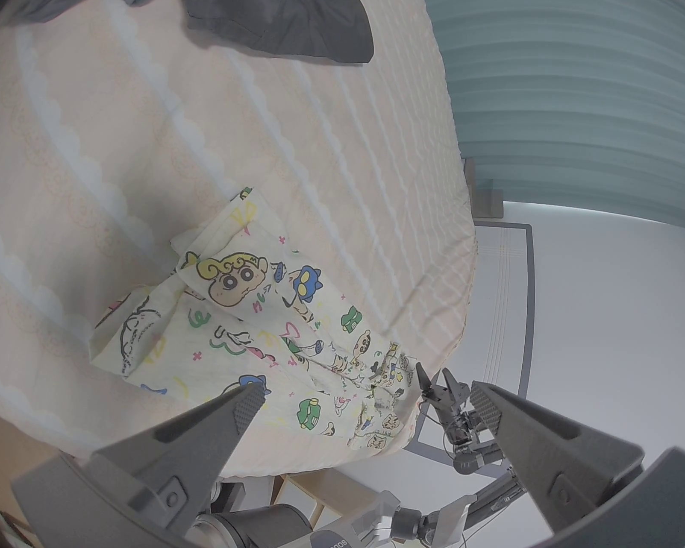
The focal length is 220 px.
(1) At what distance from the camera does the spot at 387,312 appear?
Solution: 42.7 cm
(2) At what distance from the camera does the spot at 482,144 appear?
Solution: 120.9 cm
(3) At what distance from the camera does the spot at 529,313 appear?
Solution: 91.5 cm
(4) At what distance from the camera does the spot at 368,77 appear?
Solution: 30.2 cm
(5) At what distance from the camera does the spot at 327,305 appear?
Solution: 28.1 cm
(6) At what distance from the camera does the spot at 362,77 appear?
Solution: 28.8 cm
